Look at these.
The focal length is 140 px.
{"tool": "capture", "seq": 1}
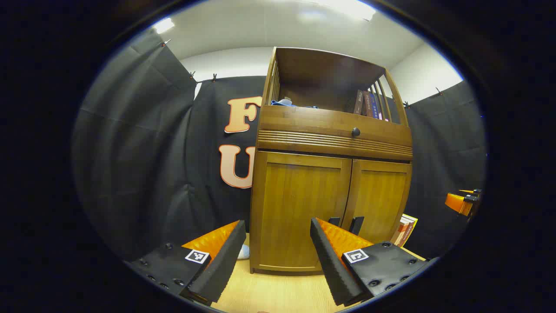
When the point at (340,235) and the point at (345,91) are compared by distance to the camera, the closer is the point at (340,235).
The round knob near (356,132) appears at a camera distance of 35 centimetres.
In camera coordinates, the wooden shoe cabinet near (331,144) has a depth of 37 centimetres.
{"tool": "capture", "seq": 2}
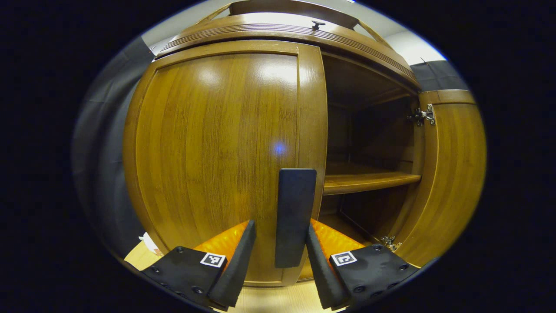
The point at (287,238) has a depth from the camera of 12 centimetres.
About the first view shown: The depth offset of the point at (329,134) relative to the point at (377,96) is -19 centimetres.
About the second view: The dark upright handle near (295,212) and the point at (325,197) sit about 45 centimetres from each other.
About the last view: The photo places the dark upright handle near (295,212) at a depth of 12 centimetres.
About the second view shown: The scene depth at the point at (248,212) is 14 centimetres.
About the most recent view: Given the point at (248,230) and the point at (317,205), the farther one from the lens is the point at (317,205).
